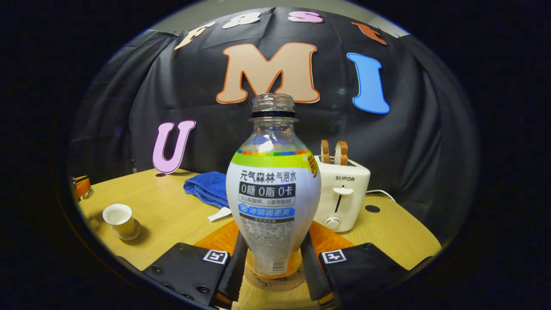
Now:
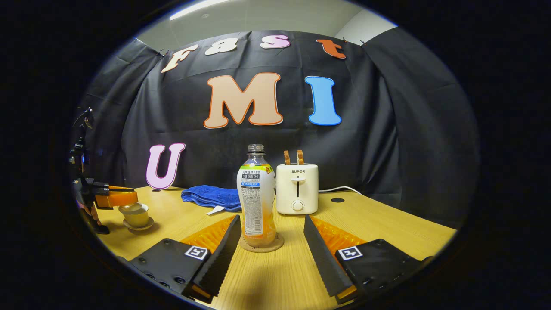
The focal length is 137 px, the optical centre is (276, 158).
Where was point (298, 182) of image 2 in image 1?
[340, 195]
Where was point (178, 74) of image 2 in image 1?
[192, 48]
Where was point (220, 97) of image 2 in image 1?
[238, 66]
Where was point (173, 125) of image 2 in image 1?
[184, 101]
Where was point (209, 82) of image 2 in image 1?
[225, 51]
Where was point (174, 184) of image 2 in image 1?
[181, 167]
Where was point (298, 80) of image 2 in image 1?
[339, 55]
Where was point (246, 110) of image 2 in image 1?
[272, 82]
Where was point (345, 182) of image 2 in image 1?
[382, 185]
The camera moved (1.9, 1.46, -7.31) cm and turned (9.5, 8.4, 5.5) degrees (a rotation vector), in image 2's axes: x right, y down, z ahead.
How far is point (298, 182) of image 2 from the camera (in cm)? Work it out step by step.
Same point in image 1: (340, 195)
Lens distortion: too large to triangulate
Depth ~ 19.5 cm
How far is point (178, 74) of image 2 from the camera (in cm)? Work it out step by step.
Same point in image 1: (192, 48)
Lens distortion: too large to triangulate
Depth ~ 36.5 cm
